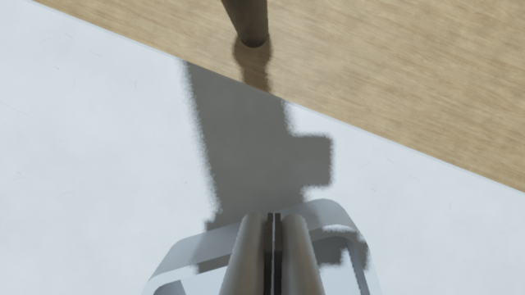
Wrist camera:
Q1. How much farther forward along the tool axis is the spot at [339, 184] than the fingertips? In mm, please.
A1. around 100 mm

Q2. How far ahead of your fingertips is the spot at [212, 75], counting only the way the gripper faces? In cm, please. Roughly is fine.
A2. around 10 cm

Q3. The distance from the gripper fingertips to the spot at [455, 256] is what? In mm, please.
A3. around 179 mm

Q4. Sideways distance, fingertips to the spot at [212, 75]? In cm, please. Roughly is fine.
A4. left by 4 cm

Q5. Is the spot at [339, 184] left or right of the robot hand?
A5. right

